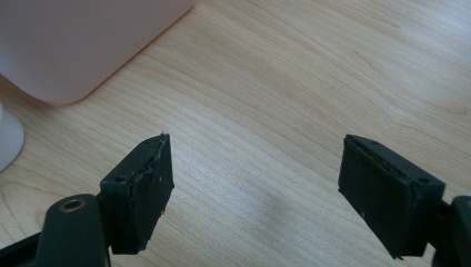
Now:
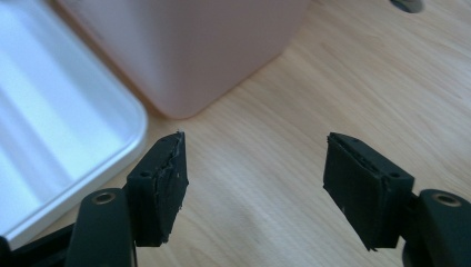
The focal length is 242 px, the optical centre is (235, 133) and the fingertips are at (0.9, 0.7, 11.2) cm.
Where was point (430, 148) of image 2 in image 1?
[373, 84]
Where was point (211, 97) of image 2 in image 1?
[104, 74]
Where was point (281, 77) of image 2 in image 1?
[193, 36]
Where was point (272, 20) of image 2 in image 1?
out of view
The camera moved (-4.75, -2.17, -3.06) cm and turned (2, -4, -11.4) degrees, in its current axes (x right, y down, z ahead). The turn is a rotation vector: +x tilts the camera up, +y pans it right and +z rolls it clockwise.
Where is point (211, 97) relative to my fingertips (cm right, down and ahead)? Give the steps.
In image 1: (104, 74)
Lens distortion: small
With the camera's turn undone = (104, 74) rotated by (-2, 4, 11.4) degrees = (139, 63)
Shift in x = 139 - 211 = -72 px
Pixels from centre = 139 - 235 = -96 px
Depth = (focal length * move right - pixels from centre * move ahead) / shift = (242 * (-4.75) - (-96) * (-3.06)) / (-72) = (-1149.5 - 293.76) / (-72) = -1443.26 / (-72) = 20.0 cm
Right of the camera = (x - centre x) * depth / focal length = (211 - 235) * 20.0 / 242 = -2.0 cm
Down from the camera = (y - centre y) * depth / focal length = (97 - 133) * 20.0 / 242 = -3.0 cm
From the fingertips = (right, down, depth) - fingertips = (-2.0, -3.0, 20.0) - (0.9, 0.7, 11.2) = (-2.9, -3.7, 8.8) cm
Is that point where the fingertips would close? no
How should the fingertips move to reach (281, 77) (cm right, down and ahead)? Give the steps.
In image 1: (193, 36)
Lens distortion: small
With the camera's turn undone = (193, 36) rotated by (-2, 4, 11.4) degrees = (229, 42)
Shift in x = 229 - 281 = -52 px
Pixels from centre = 229 - 235 = -6 px
Depth = (focal length * move right - pixels from centre * move ahead) / shift = (242 * (-4.75) - (-6) * (-3.06)) / (-52) = (-1149.5 - 18.36) / (-52) = -1167.86 / (-52) = 22.5 cm
Right of the camera = (x - centre x) * depth / focal length = (281 - 235) * 22.5 / 242 = 4.3 cm
Down from the camera = (y - centre y) * depth / focal length = (77 - 133) * 22.5 / 242 = -5.2 cm
From the fingertips = (right, down, depth) - fingertips = (4.3, -5.2, 22.5) - (0.9, 0.7, 11.2) = (3.4, -5.9, 11.3) cm
Is that point where the fingertips would close? no
